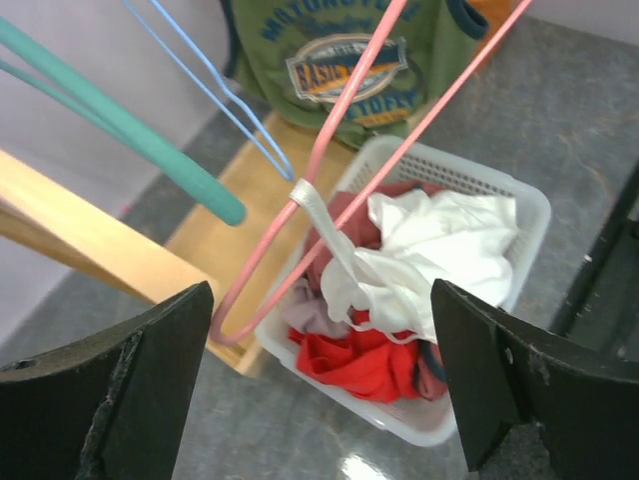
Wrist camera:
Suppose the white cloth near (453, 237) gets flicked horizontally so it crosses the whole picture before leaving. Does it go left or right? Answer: Left.
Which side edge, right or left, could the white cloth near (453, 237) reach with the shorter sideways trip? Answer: Right.
